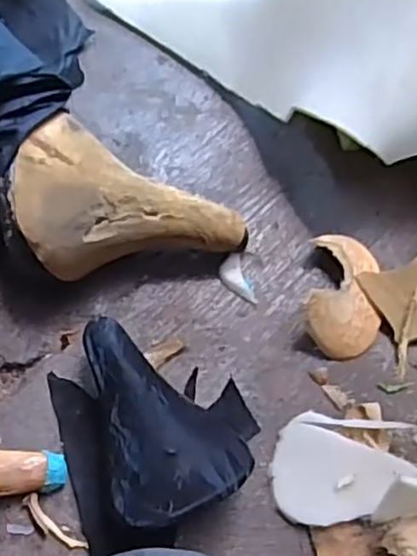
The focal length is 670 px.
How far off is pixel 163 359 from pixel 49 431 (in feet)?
0.432

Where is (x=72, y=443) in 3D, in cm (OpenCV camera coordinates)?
(-13.0, 15.8, 62.2)

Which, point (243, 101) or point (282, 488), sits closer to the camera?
point (282, 488)

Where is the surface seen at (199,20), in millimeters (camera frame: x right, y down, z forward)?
(-16, -265, 781)

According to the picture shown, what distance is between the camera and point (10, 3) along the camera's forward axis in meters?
0.768

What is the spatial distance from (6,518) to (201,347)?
0.252m

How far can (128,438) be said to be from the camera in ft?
1.891

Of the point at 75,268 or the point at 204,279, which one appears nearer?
the point at 75,268

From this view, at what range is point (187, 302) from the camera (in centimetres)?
69.1

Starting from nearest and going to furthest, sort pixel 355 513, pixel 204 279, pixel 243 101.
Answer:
pixel 355 513 < pixel 204 279 < pixel 243 101

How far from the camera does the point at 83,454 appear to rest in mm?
617

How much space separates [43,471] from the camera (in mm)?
583

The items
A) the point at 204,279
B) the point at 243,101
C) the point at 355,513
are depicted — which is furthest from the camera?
the point at 243,101

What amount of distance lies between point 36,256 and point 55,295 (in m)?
0.084

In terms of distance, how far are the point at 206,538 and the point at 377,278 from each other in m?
0.297

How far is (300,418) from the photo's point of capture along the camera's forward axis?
648 millimetres

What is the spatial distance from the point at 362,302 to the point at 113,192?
10.29 inches

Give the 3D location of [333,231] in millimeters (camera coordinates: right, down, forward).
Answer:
(124, -42, 742)

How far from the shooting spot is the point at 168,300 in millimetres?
691

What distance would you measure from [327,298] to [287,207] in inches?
5.02

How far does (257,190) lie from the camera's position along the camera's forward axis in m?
0.744

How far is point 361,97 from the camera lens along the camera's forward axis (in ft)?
2.168
